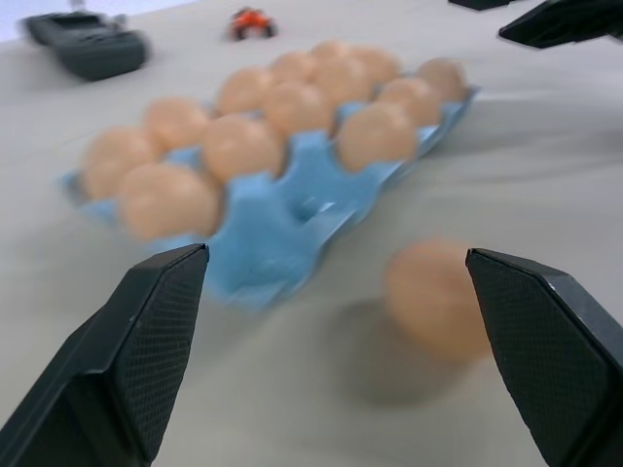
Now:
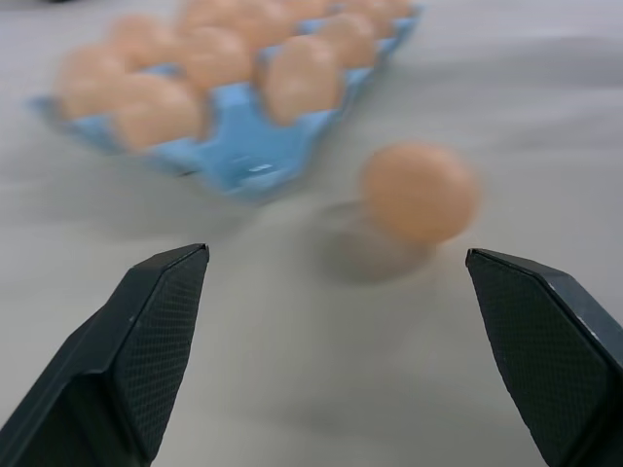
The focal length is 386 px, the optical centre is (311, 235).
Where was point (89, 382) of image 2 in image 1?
on the gripper
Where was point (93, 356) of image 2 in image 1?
on the gripper
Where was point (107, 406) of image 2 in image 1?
on the gripper
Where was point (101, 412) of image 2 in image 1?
on the gripper
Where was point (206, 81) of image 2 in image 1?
[224, 169]
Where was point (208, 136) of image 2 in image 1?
[221, 228]
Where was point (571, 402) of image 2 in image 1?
on the gripper
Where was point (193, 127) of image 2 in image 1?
[205, 219]
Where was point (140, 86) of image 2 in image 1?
[154, 176]
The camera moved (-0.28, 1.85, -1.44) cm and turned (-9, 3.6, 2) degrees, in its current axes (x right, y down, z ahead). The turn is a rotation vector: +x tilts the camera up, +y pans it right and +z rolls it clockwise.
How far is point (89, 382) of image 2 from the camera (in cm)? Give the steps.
Same point in image 1: it moves with the camera, so can't triangulate
Depth ≈ 5.5 cm
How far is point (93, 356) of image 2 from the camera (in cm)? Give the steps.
Same point in image 1: it moves with the camera, so can't triangulate
Depth ≈ 5.7 cm
